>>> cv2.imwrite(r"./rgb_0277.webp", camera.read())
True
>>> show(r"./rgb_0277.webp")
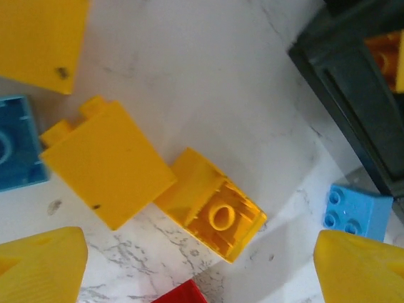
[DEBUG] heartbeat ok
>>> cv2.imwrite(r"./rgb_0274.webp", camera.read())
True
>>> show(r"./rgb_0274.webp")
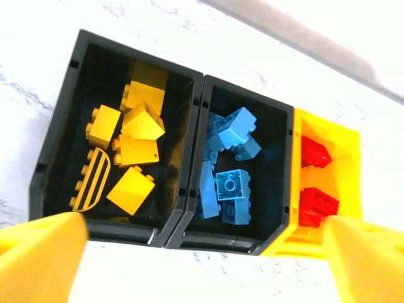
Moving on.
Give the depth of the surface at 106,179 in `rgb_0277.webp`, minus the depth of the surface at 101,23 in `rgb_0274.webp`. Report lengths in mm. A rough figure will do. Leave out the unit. -204
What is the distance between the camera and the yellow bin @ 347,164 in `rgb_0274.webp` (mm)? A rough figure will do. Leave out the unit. 341
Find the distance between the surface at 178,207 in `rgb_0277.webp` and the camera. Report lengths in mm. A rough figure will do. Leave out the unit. 127
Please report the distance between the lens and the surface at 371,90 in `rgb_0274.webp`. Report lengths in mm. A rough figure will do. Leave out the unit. 508
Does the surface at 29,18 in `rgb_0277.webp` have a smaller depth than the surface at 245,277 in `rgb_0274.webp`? Yes
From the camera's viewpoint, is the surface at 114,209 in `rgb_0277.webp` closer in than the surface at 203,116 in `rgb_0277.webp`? Yes
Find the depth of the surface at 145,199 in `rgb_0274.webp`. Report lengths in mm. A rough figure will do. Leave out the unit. 277
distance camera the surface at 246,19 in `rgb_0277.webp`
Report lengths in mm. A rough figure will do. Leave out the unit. 147
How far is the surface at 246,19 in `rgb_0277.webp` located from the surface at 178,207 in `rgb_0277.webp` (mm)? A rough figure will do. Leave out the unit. 102
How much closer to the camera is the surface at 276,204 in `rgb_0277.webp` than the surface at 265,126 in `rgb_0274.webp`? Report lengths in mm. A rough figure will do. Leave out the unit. 147
